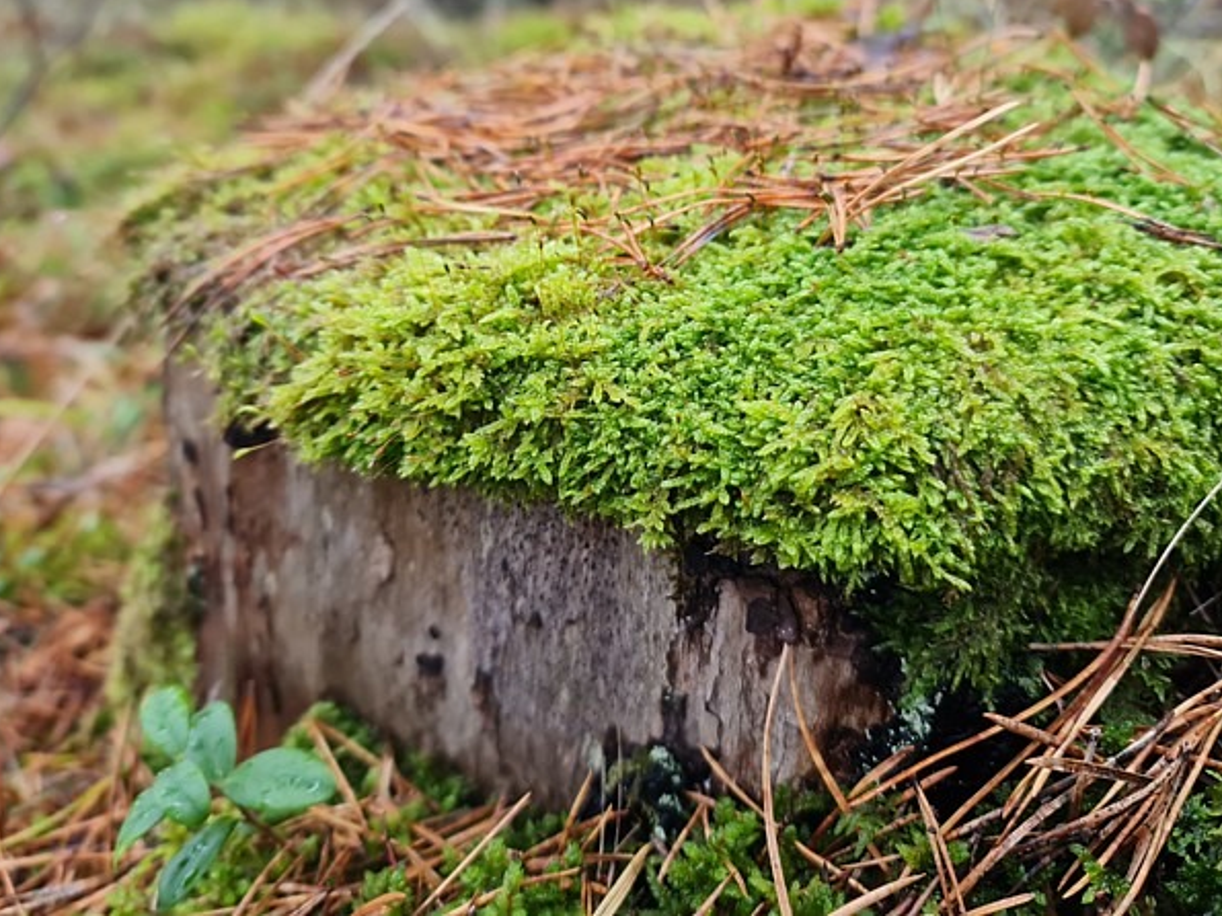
> Compute the real length of the green leaf seen at x=280, y=783. (in cm)
2.7 centimeters end to end.
> Would a 3 centimeters slot accommodate the green leaf seen at x=280, y=783 widthwise? (Y/N)
Y.
> Estimate depth: the green leaf seen at x=280, y=783. (in cm)
It's 32.6 centimeters away.
